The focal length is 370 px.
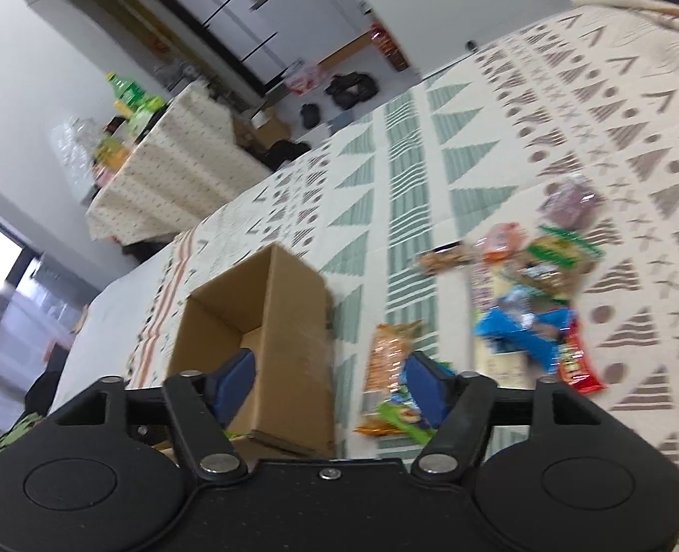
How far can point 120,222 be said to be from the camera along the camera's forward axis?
0.93 meters

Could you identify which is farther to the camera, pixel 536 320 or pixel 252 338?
pixel 252 338

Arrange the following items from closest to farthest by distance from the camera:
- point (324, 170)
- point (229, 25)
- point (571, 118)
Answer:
point (571, 118), point (324, 170), point (229, 25)

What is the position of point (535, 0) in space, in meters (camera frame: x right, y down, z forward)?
(0.784, -1.072, 1.003)

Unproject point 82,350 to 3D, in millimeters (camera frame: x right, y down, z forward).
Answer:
(-893, 268, 1050)

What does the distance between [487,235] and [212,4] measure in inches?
130.22

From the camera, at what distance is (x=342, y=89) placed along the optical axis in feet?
6.02

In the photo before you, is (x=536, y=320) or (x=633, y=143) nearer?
(x=536, y=320)

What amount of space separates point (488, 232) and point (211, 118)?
965 mm

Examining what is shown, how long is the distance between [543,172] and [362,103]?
1628mm

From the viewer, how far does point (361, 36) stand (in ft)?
7.28

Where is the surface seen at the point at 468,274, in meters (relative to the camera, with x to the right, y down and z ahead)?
(0.112, -0.001, 0.309)

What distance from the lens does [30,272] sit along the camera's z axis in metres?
2.14

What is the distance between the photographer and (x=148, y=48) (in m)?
2.52

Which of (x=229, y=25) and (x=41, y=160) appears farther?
(x=229, y=25)

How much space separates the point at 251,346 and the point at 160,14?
11.251 feet

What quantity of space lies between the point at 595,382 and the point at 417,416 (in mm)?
127

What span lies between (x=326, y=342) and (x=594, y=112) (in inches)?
14.42

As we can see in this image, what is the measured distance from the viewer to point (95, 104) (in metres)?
1.44

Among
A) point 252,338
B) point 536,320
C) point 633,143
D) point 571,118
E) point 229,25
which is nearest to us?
point 536,320

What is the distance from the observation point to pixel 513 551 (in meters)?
0.04

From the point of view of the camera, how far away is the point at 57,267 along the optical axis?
1789mm

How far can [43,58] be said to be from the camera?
1.16 m
